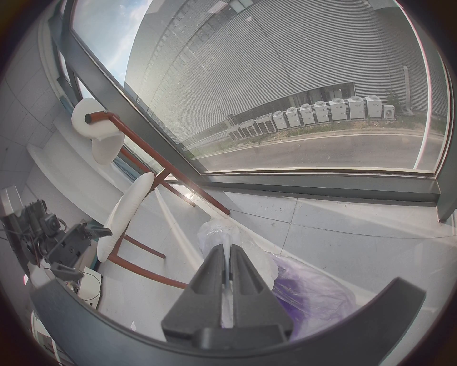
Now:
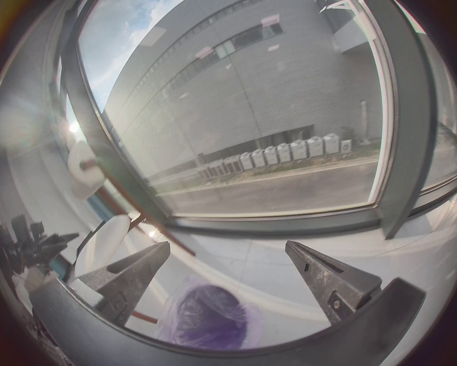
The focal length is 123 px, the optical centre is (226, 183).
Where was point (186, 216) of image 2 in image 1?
[219, 172]
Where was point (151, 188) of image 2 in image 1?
[179, 144]
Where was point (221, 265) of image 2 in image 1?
[260, 226]
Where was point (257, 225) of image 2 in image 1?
[305, 180]
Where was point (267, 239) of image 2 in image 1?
[316, 198]
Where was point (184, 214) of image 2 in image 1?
[217, 170]
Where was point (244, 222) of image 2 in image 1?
[288, 177]
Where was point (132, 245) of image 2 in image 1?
[165, 206]
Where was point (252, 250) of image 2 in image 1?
[297, 211]
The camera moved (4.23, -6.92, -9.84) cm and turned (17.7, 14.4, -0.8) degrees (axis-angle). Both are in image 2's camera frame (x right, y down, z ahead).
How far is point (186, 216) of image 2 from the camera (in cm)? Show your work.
In image 1: (219, 172)
Lens distortion: small
Corrected for the turn = (219, 172) rotated by (-17.7, -14.4, 0.8) degrees = (186, 211)
Shift in y = 211 − 216 = -5 px, too small to triangulate
Depth ≈ 89.5 cm
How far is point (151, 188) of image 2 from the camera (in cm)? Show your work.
In image 1: (179, 144)
Lens distortion: too large to triangulate
Depth ≈ 82.9 cm
